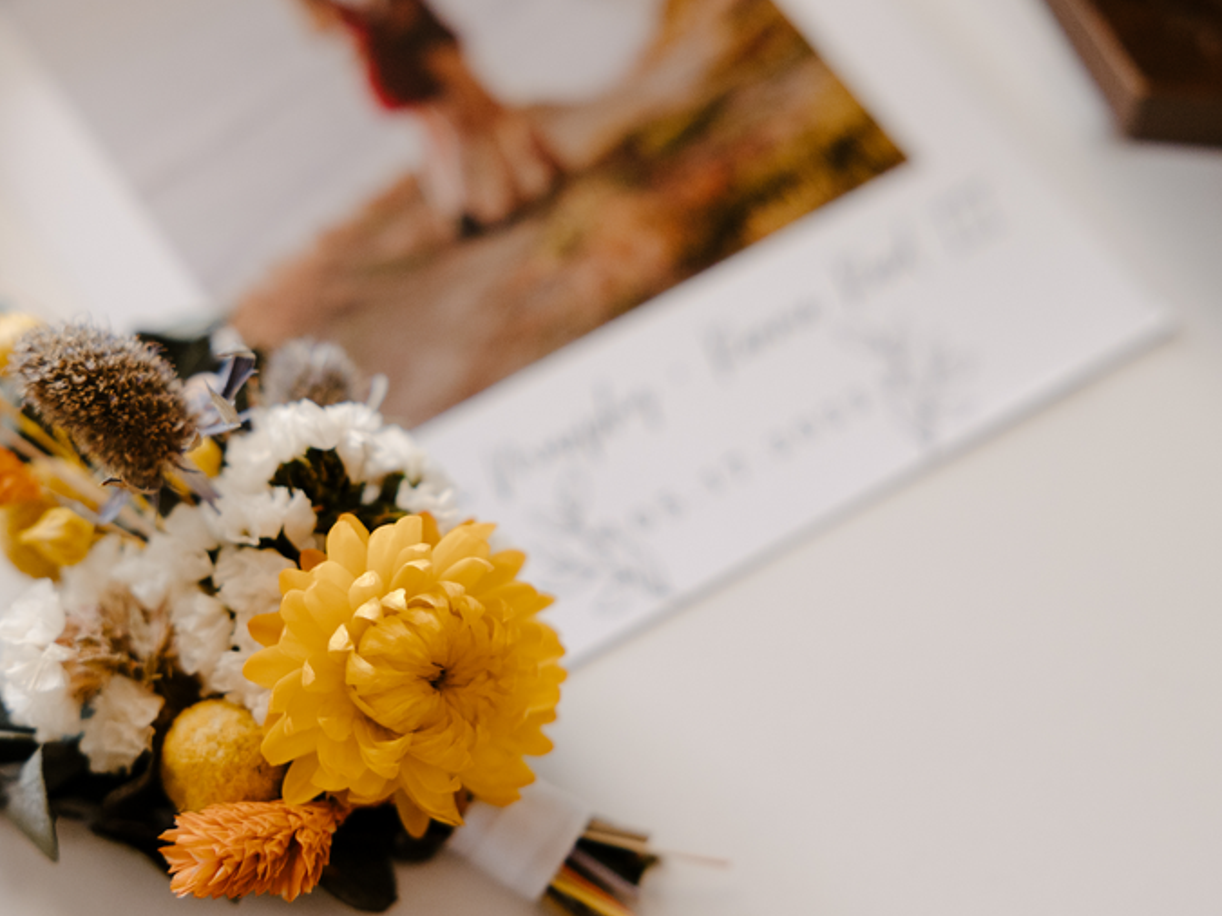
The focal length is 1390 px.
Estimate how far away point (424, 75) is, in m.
0.237
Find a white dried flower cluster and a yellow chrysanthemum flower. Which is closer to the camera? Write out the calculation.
White dried flower cluster: at (189, 587), depth: about 16.6 cm
Yellow chrysanthemum flower: at (406, 670), depth: about 14.1 cm
Compare the depths: 14.1 < 16.6
Answer: yellow chrysanthemum flower
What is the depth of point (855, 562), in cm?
20.6
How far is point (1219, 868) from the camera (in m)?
0.182
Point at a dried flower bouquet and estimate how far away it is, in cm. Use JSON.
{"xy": [196, 614], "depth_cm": 16.2}
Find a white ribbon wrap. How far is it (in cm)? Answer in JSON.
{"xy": [522, 837], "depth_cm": 17.6}
